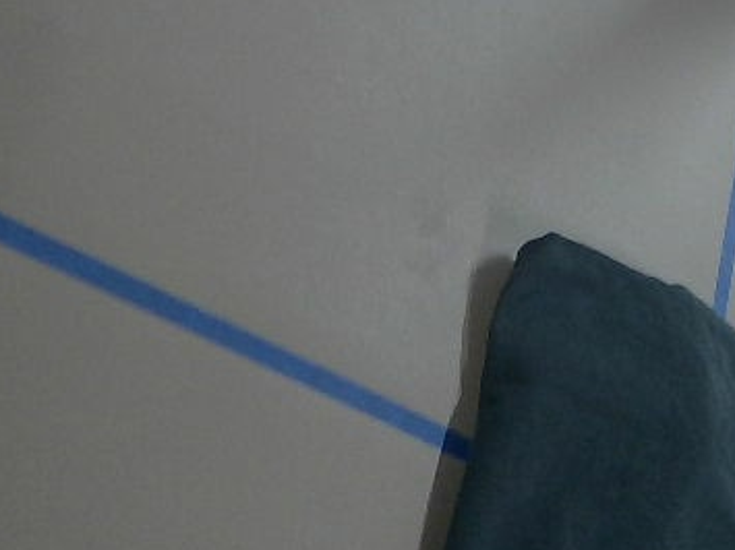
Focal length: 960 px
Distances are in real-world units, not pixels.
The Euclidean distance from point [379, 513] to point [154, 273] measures 13 cm.
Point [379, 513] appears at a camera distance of 38 cm.
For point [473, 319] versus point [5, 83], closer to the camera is point [5, 83].
